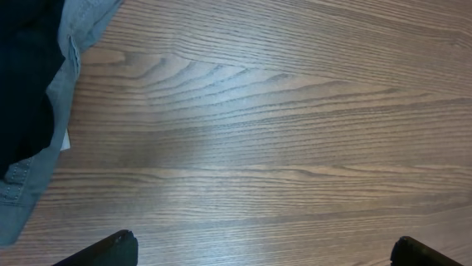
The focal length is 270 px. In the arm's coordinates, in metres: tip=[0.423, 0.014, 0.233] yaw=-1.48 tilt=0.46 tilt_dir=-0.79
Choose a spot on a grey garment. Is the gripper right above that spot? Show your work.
Grey garment: pixel (87, 13)
Going straight down, the gripper lands at: (192, 146)
Offset right in the picture ≈ -0.083 m
Offset up in the picture ≈ 0.120 m
Picture right, in the arm's axes = (cos(yaw), sin(yaw)) = (cos(-1.48), sin(-1.48)) = (0.091, -0.996)
Picture up, in the arm's axes = (-sin(yaw), cos(yaw)) = (0.996, 0.091)
Move = offset right × picture right + offset up × picture up = -0.083 × (0.091, -0.996) + 0.120 × (0.996, 0.091) = (0.112, 0.094) m
New position = tip + move = (0.423, 0.014) + (0.112, 0.094) = (0.535, 0.108) m
Distance to move = √(0.112² + 0.094²) = 0.146 m
Lined up (within 0.02 m)? 0.146 ≥ 0.02, so no
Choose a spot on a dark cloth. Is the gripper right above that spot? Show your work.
Dark cloth: pixel (31, 58)
Going straight down, the gripper lands at: (192, 146)
Offset right in the picture ≈ -0.109 m
Offset up in the picture ≈ 0.078 m
Picture right, in the arm's axes = (cos(yaw), sin(yaw)) = (cos(-1.48), sin(-1.48)) = (0.091, -0.996)
Picture up, in the arm's axes = (-sin(yaw), cos(yaw)) = (0.996, 0.091)
Move = offset right × picture right + offset up × picture up = -0.109 × (0.091, -0.996) + 0.078 × (0.996, 0.091) = (0.068, 0.116) m
New position = tip + move = (0.423, 0.014) + (0.068, 0.116) = (0.491, 0.130) m
Distance to move = √(0.068² + 0.116²) = 0.134 m
Lined up (within 0.02 m)? 0.134 ≥ 0.02, so no
